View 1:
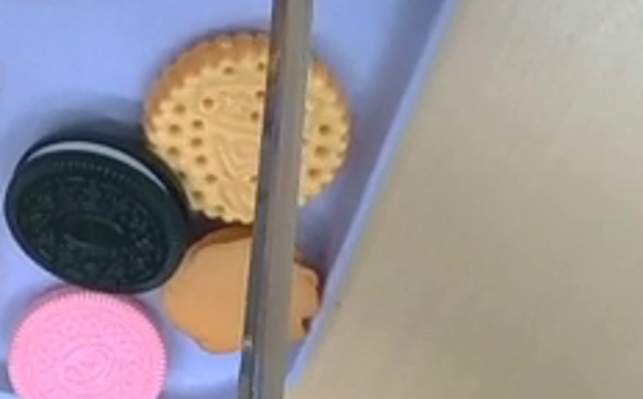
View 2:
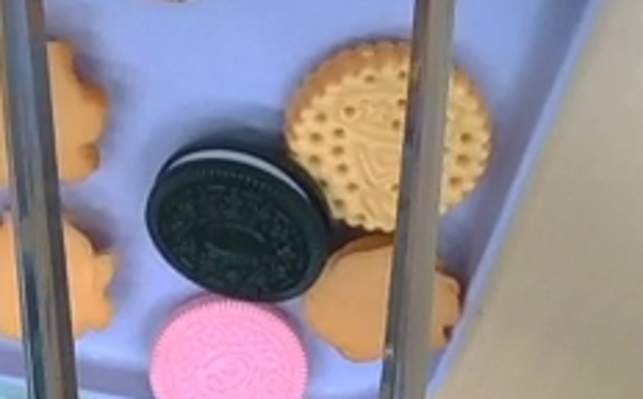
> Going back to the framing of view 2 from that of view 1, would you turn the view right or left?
left
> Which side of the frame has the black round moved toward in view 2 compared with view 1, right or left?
right
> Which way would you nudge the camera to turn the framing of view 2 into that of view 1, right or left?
right
